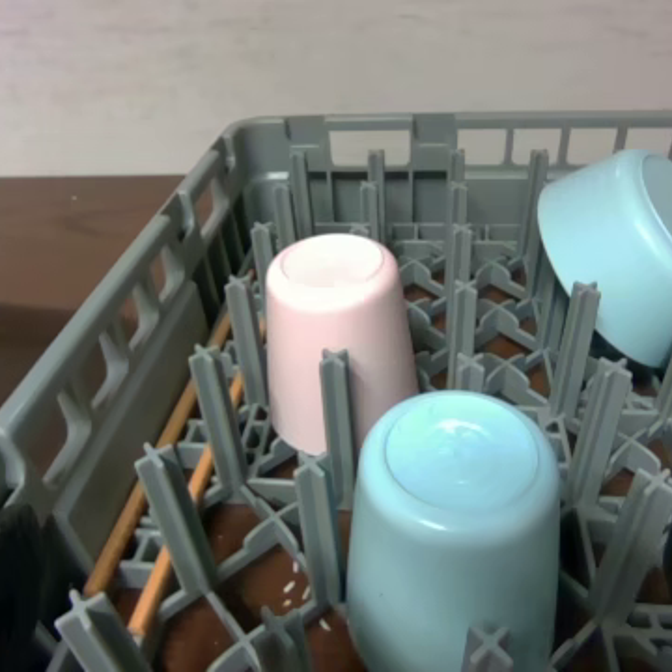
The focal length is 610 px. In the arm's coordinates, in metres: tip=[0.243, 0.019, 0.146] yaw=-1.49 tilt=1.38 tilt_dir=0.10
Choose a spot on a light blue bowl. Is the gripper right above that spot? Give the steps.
Light blue bowl: pixel (631, 223)
Spot straight below the gripper: below the picture
Gap right in the picture: about 0.122 m
Gap up in the picture: about 0.201 m
Picture right, in the arm's axes = (cos(yaw), sin(yaw)) = (cos(-1.49), sin(-1.49)) = (0.081, -0.997)
Picture up, in the arm's axes = (-sin(yaw), cos(yaw)) = (0.997, 0.081)
Move = gap right * picture right + gap up * picture up = 0.122 * (0.081, -0.997) + 0.201 * (0.997, 0.081) = (0.210, -0.105) m
Goal = tip + move = (0.243, 0.019) + (0.210, -0.105) = (0.453, -0.086) m
Length of the move = sqrt(0.210^2 + (-0.105)^2) = 0.235 m
Lined up (within 0.02 m)? 0.235 >= 0.02, so no
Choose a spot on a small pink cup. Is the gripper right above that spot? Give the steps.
Small pink cup: pixel (333, 282)
Spot straight below the gripper: below the picture
Gap right in the picture: about -0.015 m
Gap up in the picture: about 0.159 m
Picture right, in the arm's axes = (cos(yaw), sin(yaw)) = (cos(-1.49), sin(-1.49)) = (0.081, -0.997)
Picture up, in the arm's axes = (-sin(yaw), cos(yaw)) = (0.997, 0.081)
Move = gap right * picture right + gap up * picture up = -0.015 * (0.081, -0.997) + 0.159 * (0.997, 0.081) = (0.157, 0.028) m
Goal = tip + move = (0.243, 0.019) + (0.157, 0.028) = (0.400, 0.047) m
Length of the move = sqrt(0.157^2 + 0.028^2) = 0.159 m
Lined up (within 0.02 m)? 0.159 >= 0.02, so no
